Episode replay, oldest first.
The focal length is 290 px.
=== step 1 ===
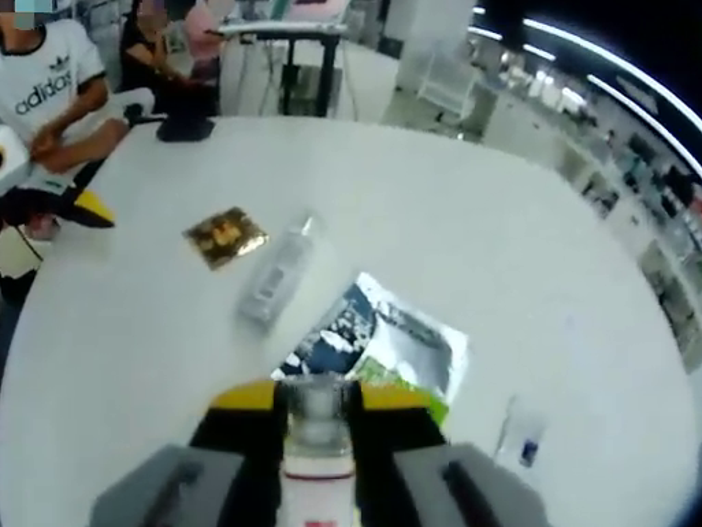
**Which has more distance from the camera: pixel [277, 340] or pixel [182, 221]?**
pixel [182, 221]

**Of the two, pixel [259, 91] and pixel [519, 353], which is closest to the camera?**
pixel [519, 353]

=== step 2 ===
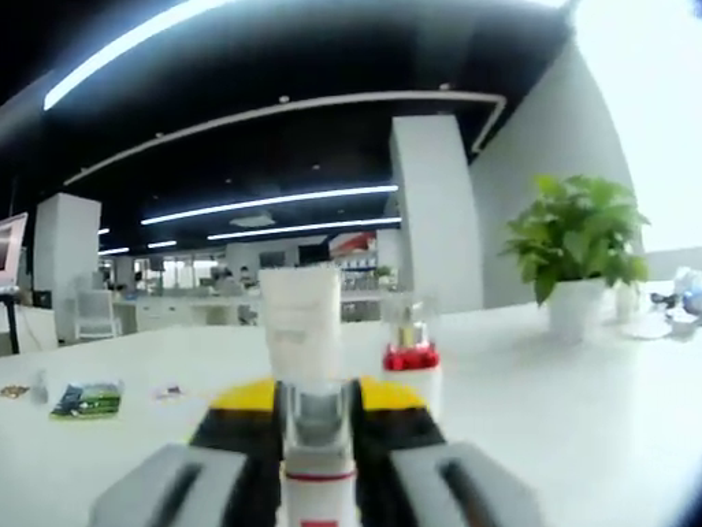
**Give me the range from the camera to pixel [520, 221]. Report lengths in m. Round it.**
0.54 metres

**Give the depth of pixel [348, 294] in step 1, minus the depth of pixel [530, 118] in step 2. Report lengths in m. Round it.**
-2.01 metres

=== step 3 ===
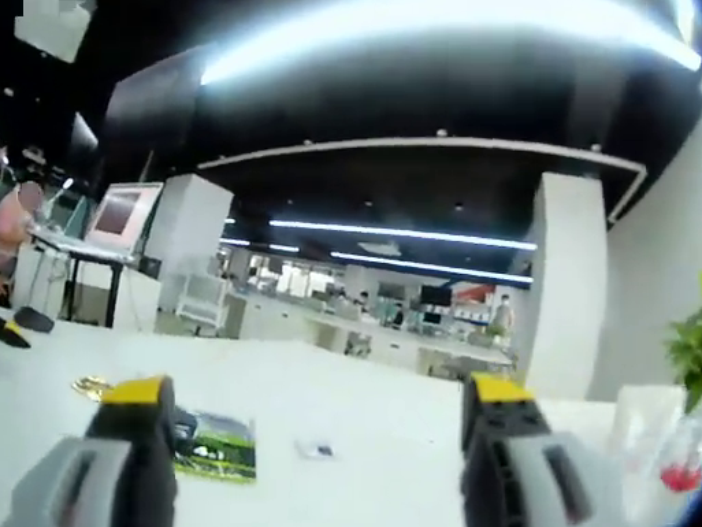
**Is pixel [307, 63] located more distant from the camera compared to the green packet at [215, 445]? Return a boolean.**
true

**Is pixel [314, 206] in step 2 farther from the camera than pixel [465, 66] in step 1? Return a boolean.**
true

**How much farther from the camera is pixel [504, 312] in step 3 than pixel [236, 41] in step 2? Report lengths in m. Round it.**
2.59 metres

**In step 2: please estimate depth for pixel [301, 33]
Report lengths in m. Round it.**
1.67 metres

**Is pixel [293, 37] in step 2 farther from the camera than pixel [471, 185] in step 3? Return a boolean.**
false

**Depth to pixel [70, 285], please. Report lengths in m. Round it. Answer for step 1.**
0.17 metres

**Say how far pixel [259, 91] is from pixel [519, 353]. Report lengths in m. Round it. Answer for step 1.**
1.86 metres

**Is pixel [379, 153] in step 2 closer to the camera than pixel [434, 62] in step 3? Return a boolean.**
false

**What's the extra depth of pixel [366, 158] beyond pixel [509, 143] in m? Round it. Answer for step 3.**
1.10 metres

